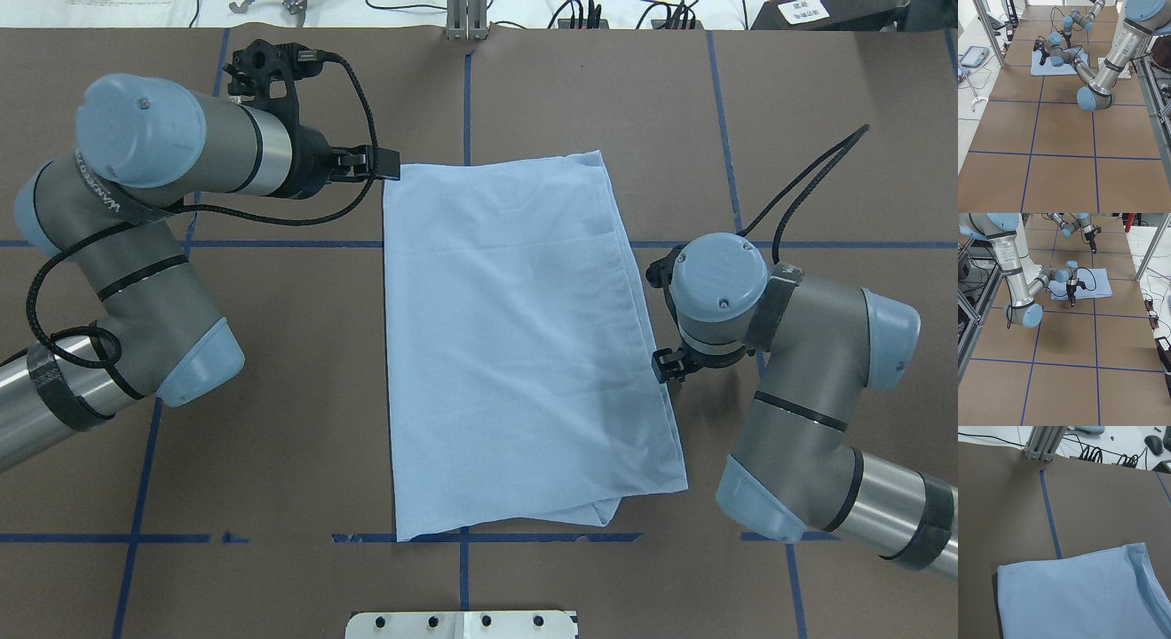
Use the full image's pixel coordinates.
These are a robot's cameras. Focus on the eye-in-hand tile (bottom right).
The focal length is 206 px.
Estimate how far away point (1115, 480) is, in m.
0.556
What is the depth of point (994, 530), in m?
0.369
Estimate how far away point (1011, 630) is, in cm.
30.2
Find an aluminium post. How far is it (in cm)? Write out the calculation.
Pixel: (1042, 443)
Edge pixels: (1029, 435), (1057, 446)
Size in pixels = √((1057 - 1029)² + (446 - 435)²) = 30 px
Actual size ≈ 6.6 cm
Distance = focal length × actual size / size in pixels = 206 × 6.6 / 30 = 45.3 cm
